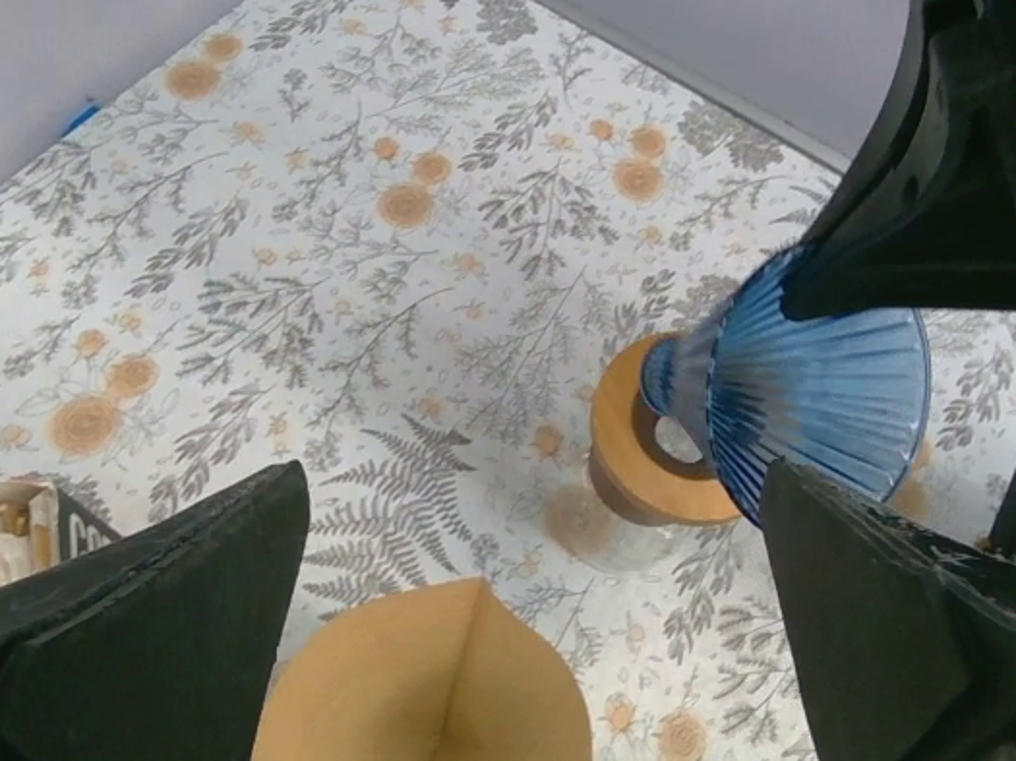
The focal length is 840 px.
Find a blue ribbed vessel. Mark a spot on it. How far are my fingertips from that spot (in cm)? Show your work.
Where the fingertips would meet: at (531, 483), depth ≈ 14.9 cm
Blue ribbed vessel: at (776, 388), depth ≈ 27.5 cm
Forward = object depth - fingertip depth = 27.5 - 14.9 = 12.6 cm
Right of the fingertips ≈ 7.9 cm
Down from the fingertips ≈ -1.6 cm
Total distance = √(forward² + right² + down²) = √(12.6² + 7.9² + (-1.6)²) = 15.0 cm
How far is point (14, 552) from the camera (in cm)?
35.5
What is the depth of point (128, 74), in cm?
64.0
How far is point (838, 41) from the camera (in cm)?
68.3
